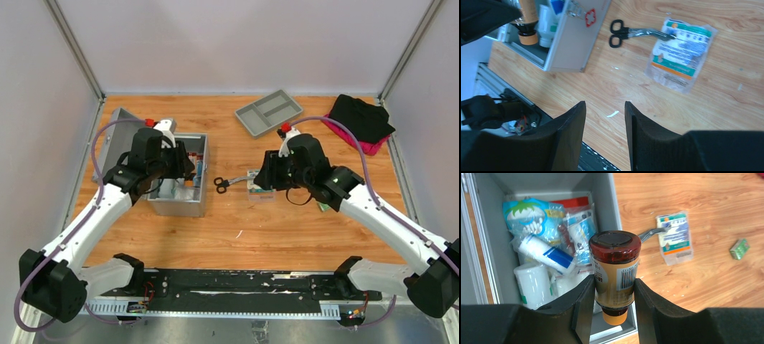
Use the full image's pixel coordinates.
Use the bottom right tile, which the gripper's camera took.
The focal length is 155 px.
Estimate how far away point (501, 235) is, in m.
0.203
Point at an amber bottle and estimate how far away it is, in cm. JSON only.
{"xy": [615, 262], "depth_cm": 11.3}
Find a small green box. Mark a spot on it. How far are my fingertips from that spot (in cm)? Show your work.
Where the fingertips would meet: pixel (614, 279), depth ≈ 14.9 cm
Small green box: pixel (739, 248), depth ≈ 42.9 cm
Ahead = object depth - fingertip depth = 42.9 - 14.9 = 28.0 cm
Right of the fingertips ≈ 35.2 cm
Down from the fingertips ≈ -5.1 cm
Straight-line distance = √(ahead² + right² + down²) = √(28.0² + 35.2² + (-5.1)²) = 45.3 cm
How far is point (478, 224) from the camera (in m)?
0.162
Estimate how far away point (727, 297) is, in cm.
43.7
